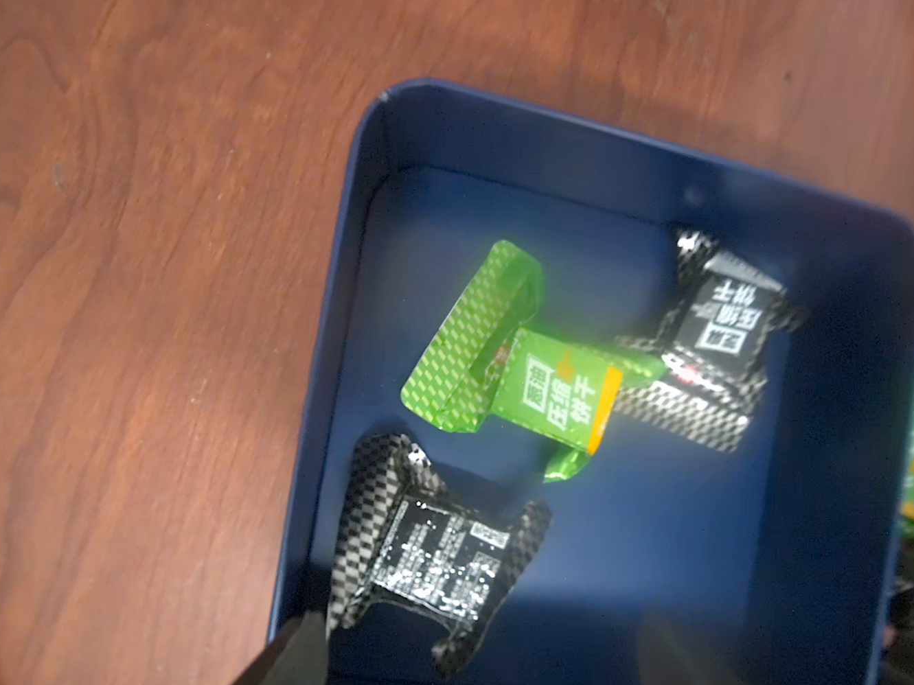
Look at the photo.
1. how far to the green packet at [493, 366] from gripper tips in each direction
0.1 inches right, 0.4 inches up, 3.6 inches forward.
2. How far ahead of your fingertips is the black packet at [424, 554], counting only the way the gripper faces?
Approx. 2.1 inches.
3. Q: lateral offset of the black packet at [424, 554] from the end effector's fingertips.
0.9 inches left.
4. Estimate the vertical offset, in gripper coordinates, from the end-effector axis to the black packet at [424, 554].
1.6 inches down.
